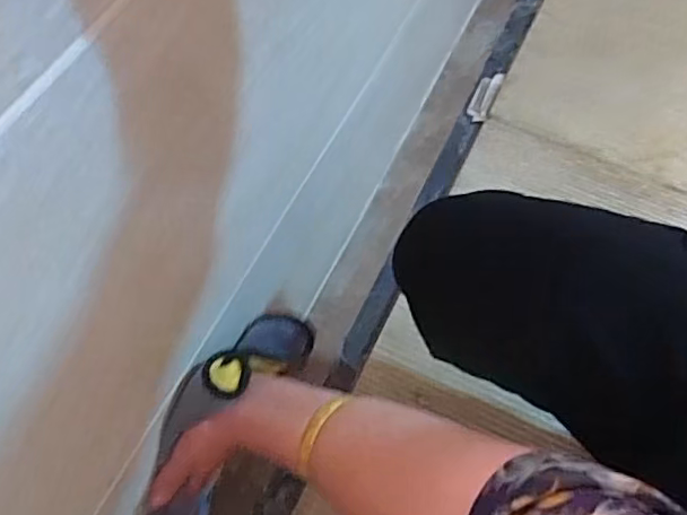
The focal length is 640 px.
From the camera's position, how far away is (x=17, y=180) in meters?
0.246

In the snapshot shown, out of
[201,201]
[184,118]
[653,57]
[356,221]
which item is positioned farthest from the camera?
[653,57]

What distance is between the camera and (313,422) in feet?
1.454

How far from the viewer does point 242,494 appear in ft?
2.266

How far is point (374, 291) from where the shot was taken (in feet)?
2.772

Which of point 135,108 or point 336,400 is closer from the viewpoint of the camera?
point 135,108

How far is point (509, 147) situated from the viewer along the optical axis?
0.935 metres

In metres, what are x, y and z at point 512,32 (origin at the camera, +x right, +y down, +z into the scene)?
(0.289, -0.386, 1.094)

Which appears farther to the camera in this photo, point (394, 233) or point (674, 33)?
point (674, 33)

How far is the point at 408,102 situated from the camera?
3.032 ft

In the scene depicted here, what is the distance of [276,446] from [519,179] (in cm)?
59.7

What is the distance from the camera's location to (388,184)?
3.010 feet

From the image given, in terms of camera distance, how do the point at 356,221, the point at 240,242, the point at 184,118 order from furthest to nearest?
the point at 356,221
the point at 240,242
the point at 184,118

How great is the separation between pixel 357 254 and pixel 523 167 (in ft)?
0.907

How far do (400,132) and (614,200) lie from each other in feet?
1.037

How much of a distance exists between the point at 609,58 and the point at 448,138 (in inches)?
11.84

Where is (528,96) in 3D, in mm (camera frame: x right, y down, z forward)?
(285, -249, 988)

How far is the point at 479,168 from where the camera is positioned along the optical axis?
2.995ft

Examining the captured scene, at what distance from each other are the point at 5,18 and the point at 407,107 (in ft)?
2.487

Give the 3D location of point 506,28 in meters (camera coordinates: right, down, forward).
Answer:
(0.278, -0.389, 1.087)

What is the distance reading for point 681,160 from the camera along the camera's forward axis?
3.060ft

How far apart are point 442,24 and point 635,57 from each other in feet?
1.010

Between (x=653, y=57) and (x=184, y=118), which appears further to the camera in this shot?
(x=653, y=57)
